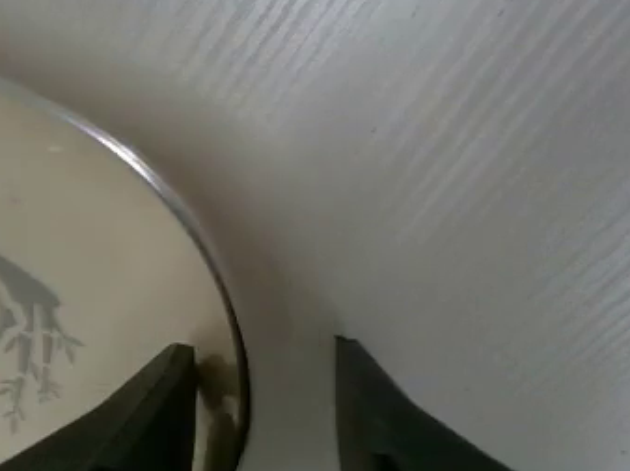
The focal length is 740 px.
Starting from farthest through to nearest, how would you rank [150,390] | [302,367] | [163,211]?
[302,367]
[163,211]
[150,390]

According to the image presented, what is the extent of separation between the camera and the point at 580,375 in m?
0.15

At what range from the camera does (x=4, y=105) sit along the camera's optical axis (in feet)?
0.44

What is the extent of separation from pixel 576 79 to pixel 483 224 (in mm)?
31

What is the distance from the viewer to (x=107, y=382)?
0.481 feet

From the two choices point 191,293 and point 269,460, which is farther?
point 269,460

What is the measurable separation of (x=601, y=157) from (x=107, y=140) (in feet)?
0.30

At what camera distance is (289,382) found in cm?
15.9

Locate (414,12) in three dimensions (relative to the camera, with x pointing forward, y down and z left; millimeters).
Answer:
(136, -41, -18)

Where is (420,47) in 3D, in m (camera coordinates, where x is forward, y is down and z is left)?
(0.138, -0.035, -0.019)

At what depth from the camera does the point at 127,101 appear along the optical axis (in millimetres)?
149

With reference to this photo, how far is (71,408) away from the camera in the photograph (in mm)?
149

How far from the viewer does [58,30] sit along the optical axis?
0.15 m

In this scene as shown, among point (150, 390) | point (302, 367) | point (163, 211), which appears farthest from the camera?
point (302, 367)

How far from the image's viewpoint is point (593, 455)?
0.506ft

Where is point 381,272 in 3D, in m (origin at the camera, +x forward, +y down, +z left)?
(0.150, 0.008, -0.013)

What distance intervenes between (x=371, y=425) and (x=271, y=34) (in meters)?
0.08

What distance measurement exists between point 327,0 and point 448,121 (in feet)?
0.10

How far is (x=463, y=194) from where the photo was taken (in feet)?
0.47

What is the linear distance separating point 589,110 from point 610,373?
0.174 feet

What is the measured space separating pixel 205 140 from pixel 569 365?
0.09 meters

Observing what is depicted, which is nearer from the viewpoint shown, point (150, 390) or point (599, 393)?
point (150, 390)
